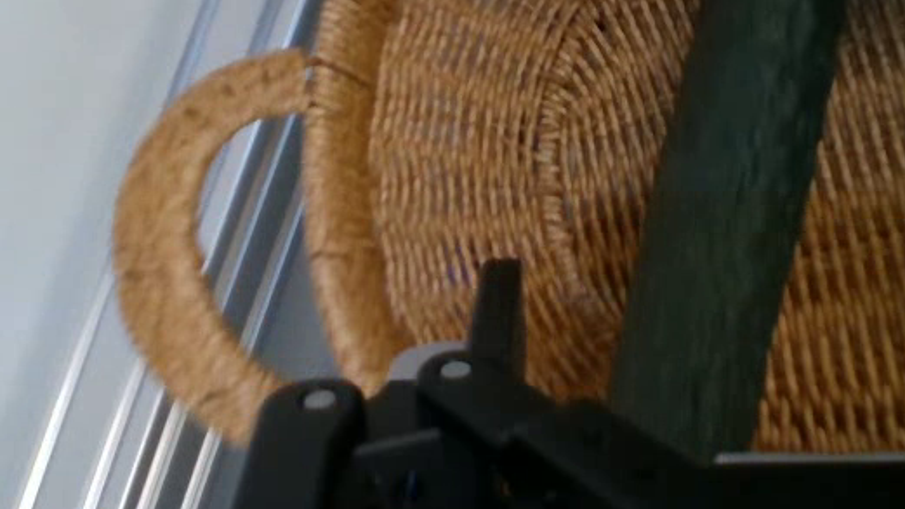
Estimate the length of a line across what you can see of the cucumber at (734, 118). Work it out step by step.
Actual size ≈ 3.8 cm
Edge pixels: (677, 105), (819, 138)
Size in pixels = √((819 − 677)² + (138 − 105)²) = 146 px
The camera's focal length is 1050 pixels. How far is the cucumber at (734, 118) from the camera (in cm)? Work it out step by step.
Distance = focal length × actual size / size in pixels = 1050 × 3.8 / 146 = 27.3 cm
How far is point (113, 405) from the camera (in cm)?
40.5
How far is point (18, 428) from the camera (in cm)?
40.9
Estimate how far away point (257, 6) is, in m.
0.435
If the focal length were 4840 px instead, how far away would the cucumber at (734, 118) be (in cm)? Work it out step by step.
Distance = focal length × actual size / size in pixels = 4840 × 3.8 / 146 = 126.0 cm
